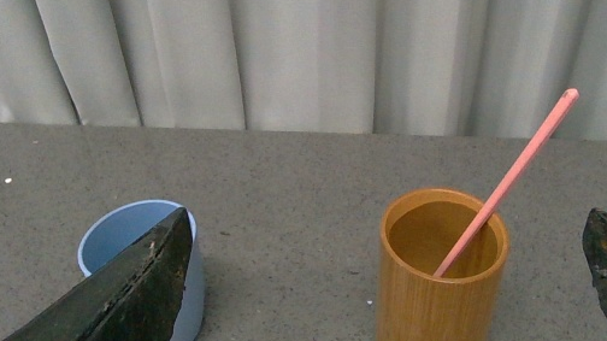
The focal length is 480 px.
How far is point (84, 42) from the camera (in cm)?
57.4
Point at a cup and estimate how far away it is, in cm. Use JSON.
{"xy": [431, 318], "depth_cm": 29.7}
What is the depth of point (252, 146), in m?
0.612
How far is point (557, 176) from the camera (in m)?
0.562
